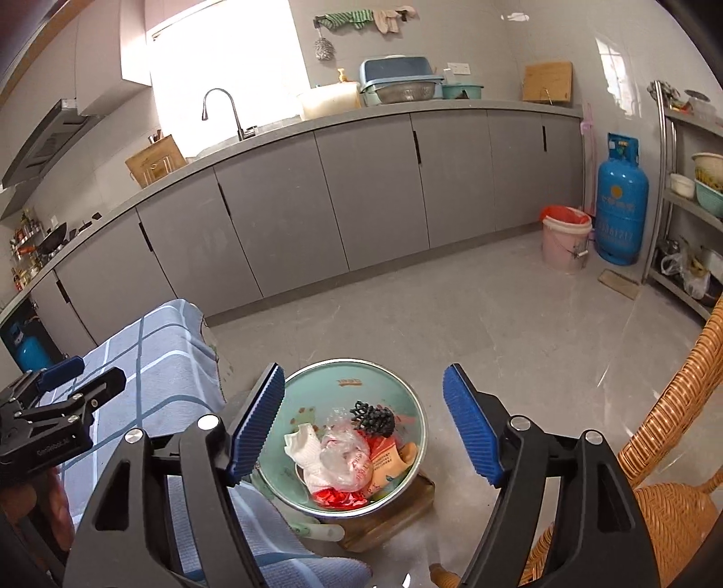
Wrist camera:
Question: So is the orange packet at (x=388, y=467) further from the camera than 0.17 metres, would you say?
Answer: Yep

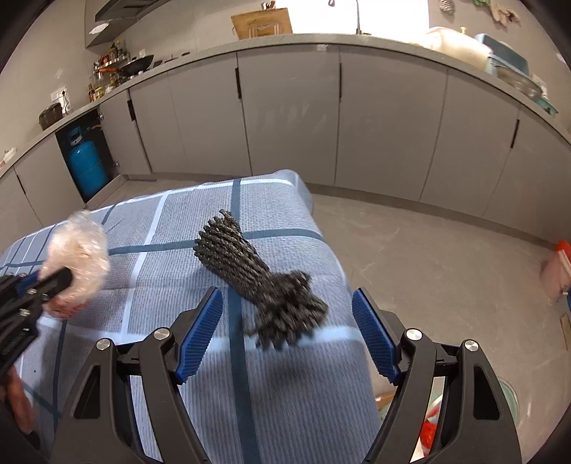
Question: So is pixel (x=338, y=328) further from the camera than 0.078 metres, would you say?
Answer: Yep

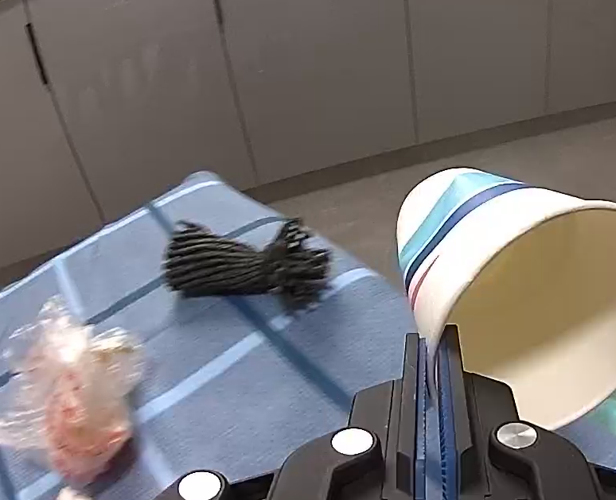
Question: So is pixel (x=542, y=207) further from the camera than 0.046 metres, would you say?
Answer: Yep

